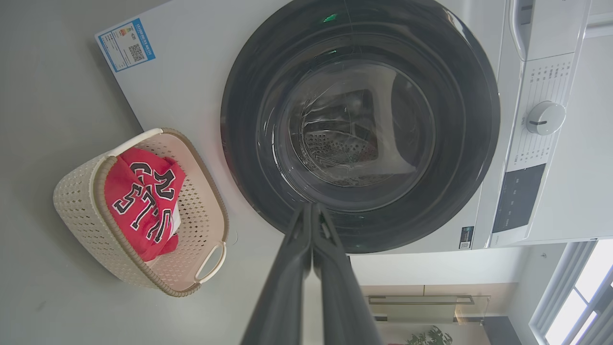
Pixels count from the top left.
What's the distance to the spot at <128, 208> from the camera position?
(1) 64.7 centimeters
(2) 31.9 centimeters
(2)

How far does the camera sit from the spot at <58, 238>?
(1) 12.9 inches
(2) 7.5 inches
(1)

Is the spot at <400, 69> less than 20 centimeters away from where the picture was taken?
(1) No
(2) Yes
(1)

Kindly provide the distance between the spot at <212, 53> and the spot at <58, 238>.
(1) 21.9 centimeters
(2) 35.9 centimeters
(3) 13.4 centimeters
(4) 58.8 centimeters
(2)

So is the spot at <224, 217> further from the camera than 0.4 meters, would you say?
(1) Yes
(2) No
(1)

